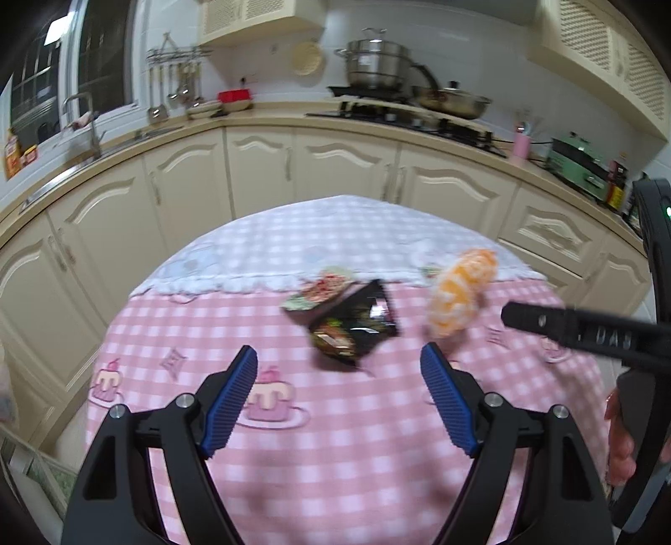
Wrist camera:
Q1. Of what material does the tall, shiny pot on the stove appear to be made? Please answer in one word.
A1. Metal

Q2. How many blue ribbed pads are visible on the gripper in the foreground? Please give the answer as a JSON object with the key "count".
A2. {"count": 2}

Q3. How far is the pink check cloth at (335,461) from me, looking through this camera?
A3. Roughly 5.5 inches

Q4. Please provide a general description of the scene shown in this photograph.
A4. The photograph shows a kitchen with cream-coloured cabinets, a curved worktop, a sink beneath a window and a stove bearing cookware. In the foreground, a table covered with pink and pale checked cloth holds a dark shiny packet, another colourful packet and an orange-and-white patterned item. The black arms of a gripper extend over the table from the bottom of the view.

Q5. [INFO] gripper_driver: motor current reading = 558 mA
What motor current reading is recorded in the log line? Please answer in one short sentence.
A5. The recorded motor current reading is 558 mA.

